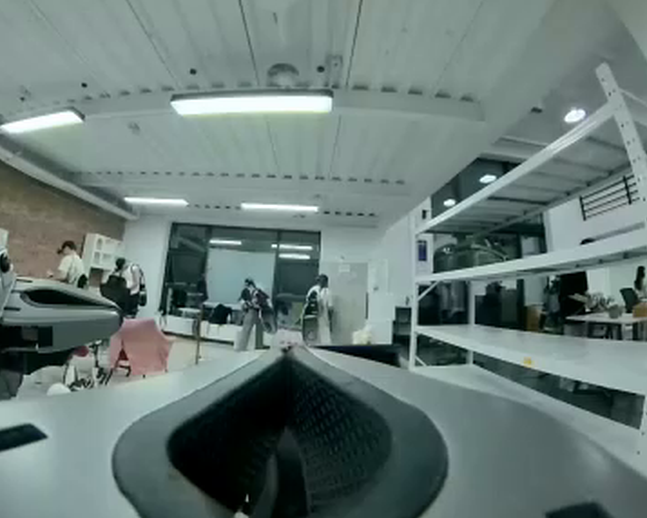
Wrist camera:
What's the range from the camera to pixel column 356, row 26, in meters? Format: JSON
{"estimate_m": 1.409}
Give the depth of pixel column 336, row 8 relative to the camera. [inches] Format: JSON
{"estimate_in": 50.0}
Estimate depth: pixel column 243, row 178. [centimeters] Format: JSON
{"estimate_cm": 396.4}
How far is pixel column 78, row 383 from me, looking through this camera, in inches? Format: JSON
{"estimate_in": 66.8}
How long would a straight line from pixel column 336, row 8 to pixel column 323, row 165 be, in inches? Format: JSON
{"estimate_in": 90.8}
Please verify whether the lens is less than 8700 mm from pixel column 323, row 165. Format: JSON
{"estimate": true}
